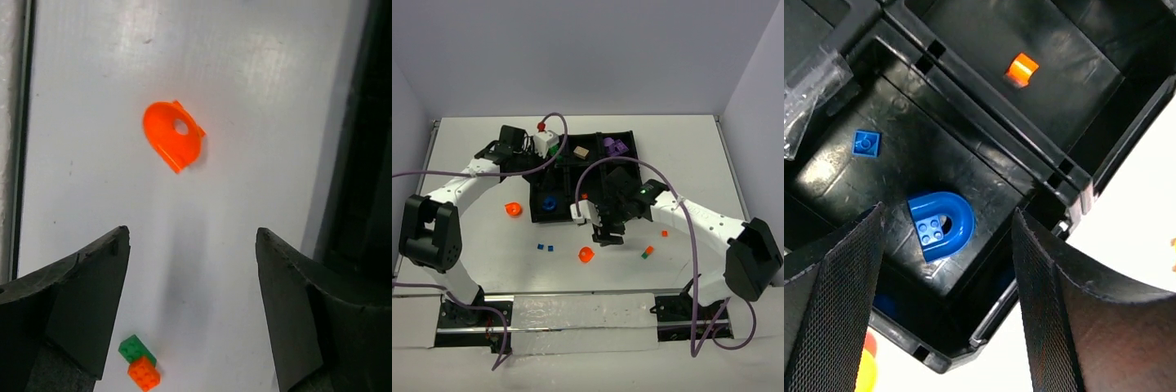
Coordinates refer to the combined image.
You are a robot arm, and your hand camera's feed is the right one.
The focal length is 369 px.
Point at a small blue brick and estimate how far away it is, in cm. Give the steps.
Location: (866, 142)
Opposite edges: (864, 156), (868, 131)
Apparent span = sqrt((868 - 864)^2 + (156 - 131)^2) = 25 px
Physical span: about 1.7 cm
Distance = focal length * physical span / apparent span = 369 * 1.7 / 25 = 25.1 cm
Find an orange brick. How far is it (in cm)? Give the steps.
Location: (1019, 67)
Opposite edges: (1013, 84), (1030, 57)
Apparent span = sqrt((1030 - 1013)^2 + (84 - 57)^2) = 32 px
Physical span: about 2.1 cm
Distance = focal length * physical span / apparent span = 369 * 2.1 / 32 = 24.2 cm
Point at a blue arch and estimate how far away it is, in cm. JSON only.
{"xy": [939, 224], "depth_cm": 24.0}
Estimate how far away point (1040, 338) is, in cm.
9.3
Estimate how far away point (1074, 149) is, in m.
0.274
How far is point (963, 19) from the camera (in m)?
0.252
